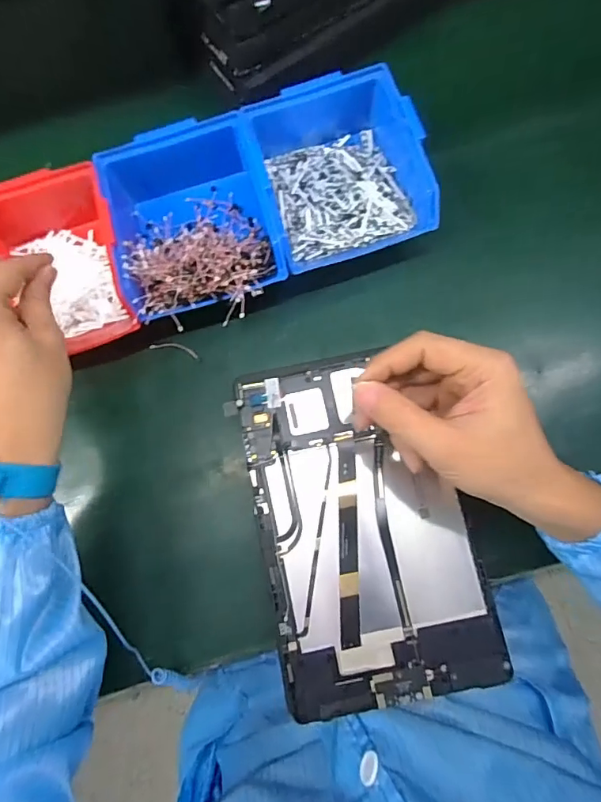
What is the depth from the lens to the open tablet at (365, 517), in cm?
35.5
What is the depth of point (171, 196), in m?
0.365
